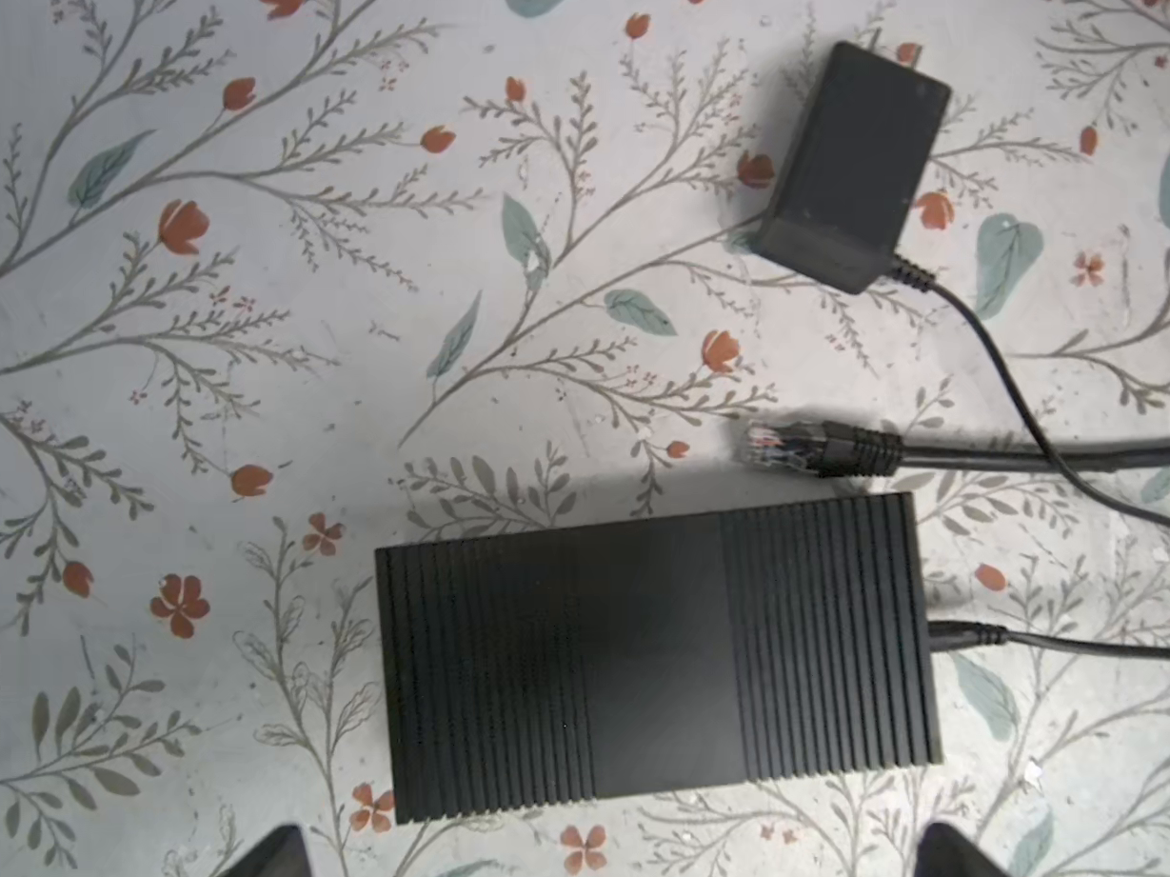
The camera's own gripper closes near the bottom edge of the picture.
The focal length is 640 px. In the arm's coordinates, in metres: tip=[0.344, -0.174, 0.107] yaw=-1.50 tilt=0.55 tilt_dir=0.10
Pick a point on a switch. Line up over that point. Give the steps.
Switch: at (656, 655)
Spot straight below the gripper: (610, 729)
Offset right in the image ≈ 0.012 m
Offset up in the image ≈ 0.017 m
Image right, in the arm's axes = (cos(yaw), sin(yaw)) = (cos(-1.50), sin(-1.50)) = (0.071, -0.997)
Image up, in the arm's axes = (-sin(yaw), cos(yaw)) = (0.997, 0.071)
Move = offset right × image right + offset up × image up = 0.012 × (0.071, -0.997) + 0.017 × (0.997, 0.071) = (0.018, -0.011) m
Target = tip + move = (0.344, -0.174) + (0.018, -0.011) = (0.362, -0.185) m
Length of the move = √(0.018² + (-0.011)²) = 0.021 m
Lined up to begin with (within 0.02 m)? 0.021 ≥ 0.02, so no
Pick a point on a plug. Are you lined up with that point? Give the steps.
Plug: at (780, 446)
Spot straight below the gripper: (610, 729)
Offset right in the image ≈ 0.048 m
Offset up in the image ≈ 0.070 m
Image right, in the arm's axes = (cos(yaw), sin(yaw)) = (cos(-1.50), sin(-1.50)) = (0.071, -0.997)
Image up, in the arm's axes = (-sin(yaw), cos(yaw)) = (0.997, 0.071)
Move = offset right × image right + offset up × image up = 0.048 × (0.071, -0.997) + 0.070 × (0.997, 0.071) = (0.073, -0.043) m
Target = tip + move = (0.344, -0.174) + (0.073, -0.043) = (0.417, -0.217) m
Length of the move = √(0.073² + (-0.043)²) = 0.085 m
Lined up (within 0.02 m)? 0.085 ≥ 0.02, so no
